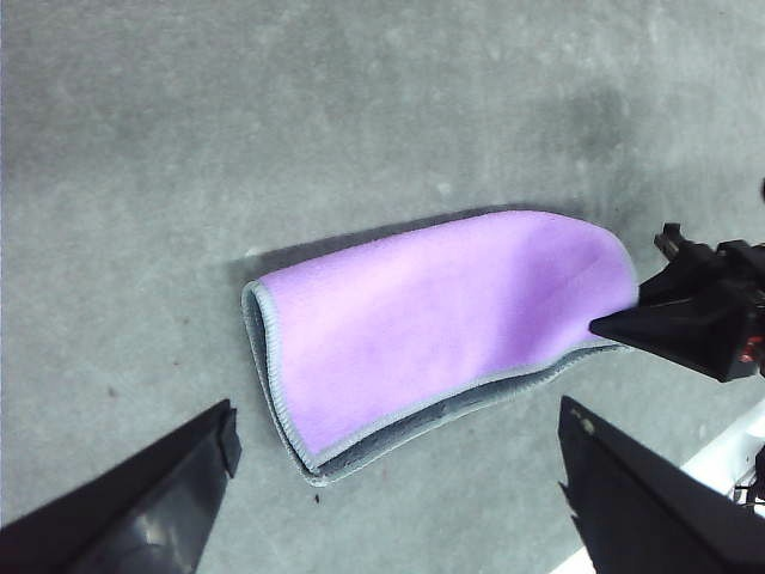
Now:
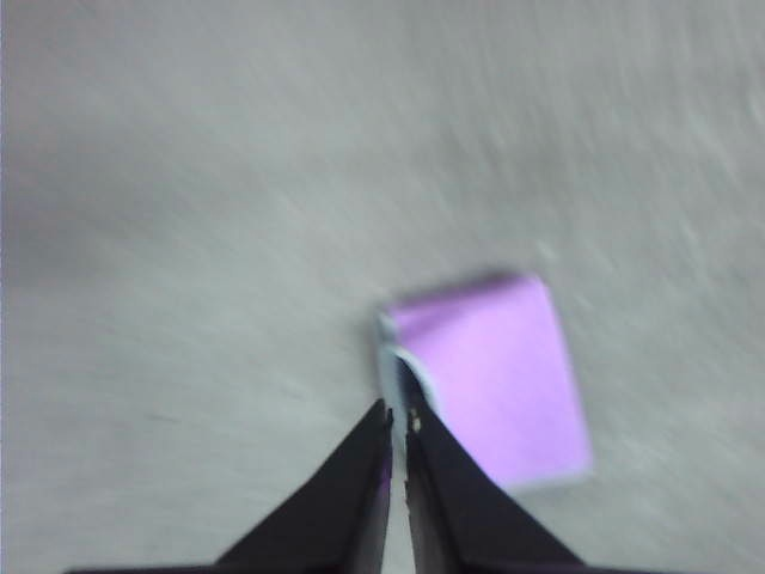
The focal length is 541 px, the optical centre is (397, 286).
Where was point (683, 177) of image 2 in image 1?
[578, 100]
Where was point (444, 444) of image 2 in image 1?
on the gripper
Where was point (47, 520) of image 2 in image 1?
out of view
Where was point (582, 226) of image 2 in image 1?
[478, 155]
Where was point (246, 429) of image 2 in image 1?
[45, 449]
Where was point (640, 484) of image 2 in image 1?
[515, 431]
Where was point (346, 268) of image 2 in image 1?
[184, 211]
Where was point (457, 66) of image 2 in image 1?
out of view
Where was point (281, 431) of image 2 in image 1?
[100, 443]
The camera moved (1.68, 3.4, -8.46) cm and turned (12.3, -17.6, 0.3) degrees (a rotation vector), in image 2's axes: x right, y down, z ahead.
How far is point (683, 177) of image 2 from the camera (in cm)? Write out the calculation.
Same point in image 1: (578, 100)
Lens distortion: small
Corrected for the turn = (578, 100) rotated by (-12.3, 17.6, -0.3) degrees = (774, 202)
Parallax in x = 774 - 683 = 91 px
Pixels from centre = 774 - 397 = 377 px
Depth = (focal length * move right - pixels from centre * move ahead) / parallax = (541 * 1.68 - 377 * (-8.46)) / 91 = (908.88 - (-3189.42)) / 91 = 4098.3 / 91 = 45.0 cm
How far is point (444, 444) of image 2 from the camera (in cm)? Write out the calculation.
Same point in image 1: it moves with the camera, so can't triangulate
Estimated depth ≈ 10.2 cm
